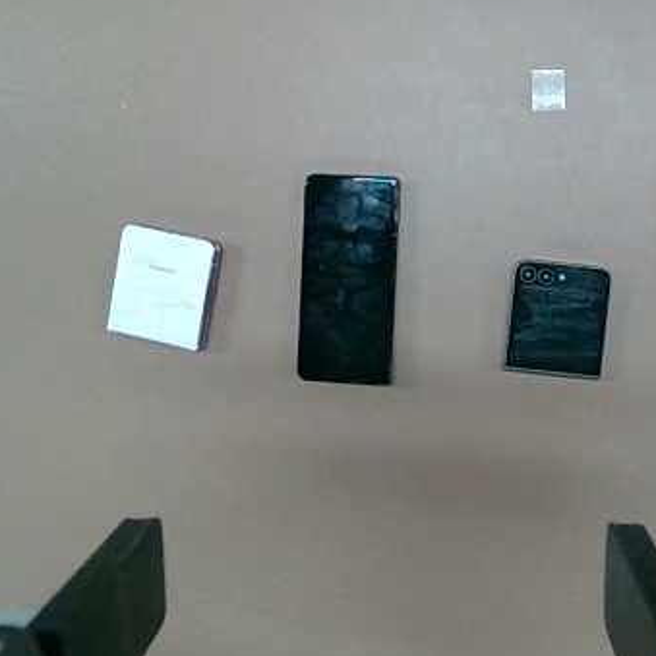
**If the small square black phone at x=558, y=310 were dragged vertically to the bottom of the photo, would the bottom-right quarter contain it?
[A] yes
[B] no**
[A] yes

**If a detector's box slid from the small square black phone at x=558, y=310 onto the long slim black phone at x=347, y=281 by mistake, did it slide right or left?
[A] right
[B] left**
[B] left

